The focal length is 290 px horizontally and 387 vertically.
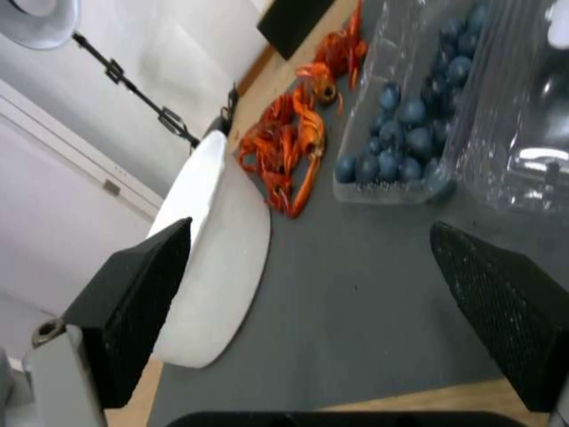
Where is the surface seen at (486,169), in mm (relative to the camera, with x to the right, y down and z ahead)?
(120, -21, 172)

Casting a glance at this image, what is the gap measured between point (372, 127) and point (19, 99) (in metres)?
0.91

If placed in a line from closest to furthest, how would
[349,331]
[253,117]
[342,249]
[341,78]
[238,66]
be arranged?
[349,331] < [342,249] < [341,78] < [253,117] < [238,66]

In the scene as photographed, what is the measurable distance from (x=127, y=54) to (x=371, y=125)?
77.2 cm

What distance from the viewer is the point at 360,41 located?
1.103ft

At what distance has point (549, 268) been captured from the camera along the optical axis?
0.443 feet

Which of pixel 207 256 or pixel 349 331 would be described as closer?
pixel 349 331

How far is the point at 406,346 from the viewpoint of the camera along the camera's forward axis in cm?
17.2

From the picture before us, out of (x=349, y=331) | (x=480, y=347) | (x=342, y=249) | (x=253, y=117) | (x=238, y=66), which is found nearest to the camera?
(x=480, y=347)

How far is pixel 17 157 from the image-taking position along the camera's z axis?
72.6 centimetres

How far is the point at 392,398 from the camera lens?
0.17 meters

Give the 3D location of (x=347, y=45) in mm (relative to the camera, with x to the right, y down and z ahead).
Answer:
(71, -153, 340)

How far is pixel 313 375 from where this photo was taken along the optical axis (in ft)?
0.71

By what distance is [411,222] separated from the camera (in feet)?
0.67

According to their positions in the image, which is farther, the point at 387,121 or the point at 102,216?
the point at 102,216

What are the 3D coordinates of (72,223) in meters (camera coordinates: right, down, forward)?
(-0.625, 0.016, 0.821)

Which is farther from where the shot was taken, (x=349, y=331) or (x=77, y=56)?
(x=77, y=56)

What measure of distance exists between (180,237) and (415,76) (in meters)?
0.24

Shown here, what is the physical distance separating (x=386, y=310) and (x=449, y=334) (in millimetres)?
42

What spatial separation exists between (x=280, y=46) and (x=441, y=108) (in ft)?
1.36

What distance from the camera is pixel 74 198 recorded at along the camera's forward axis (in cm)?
79.4

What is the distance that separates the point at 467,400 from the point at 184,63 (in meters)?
0.82

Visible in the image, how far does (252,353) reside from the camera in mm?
285
